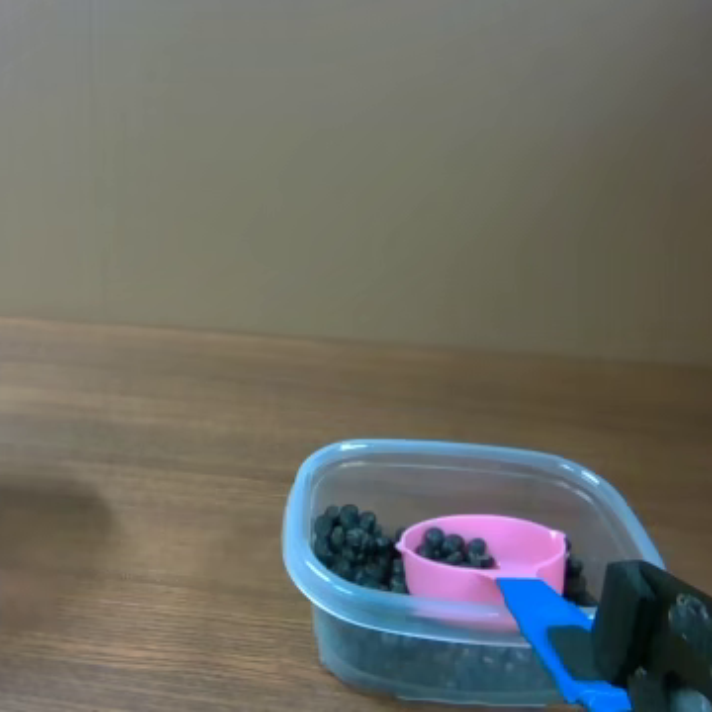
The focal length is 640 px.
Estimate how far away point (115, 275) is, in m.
0.62
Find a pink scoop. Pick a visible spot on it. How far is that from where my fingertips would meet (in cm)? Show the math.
Where the fingertips would meet: at (302, 590), depth ~ 9.5 cm
Pink scoop: at (523, 544), depth ~ 31.8 cm
Forward = object depth - fingertip depth = 31.8 - 9.5 = 22.3 cm
Right of the fingertips ~ 10.9 cm
Down from the fingertips ~ 6.0 cm
Straight-line distance = sqrt(forward**2 + right**2 + down**2) = sqrt(22.3**2 + 10.9**2 + 6.0**2) = 25.5 cm
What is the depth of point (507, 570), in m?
0.31
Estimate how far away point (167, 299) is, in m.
0.63
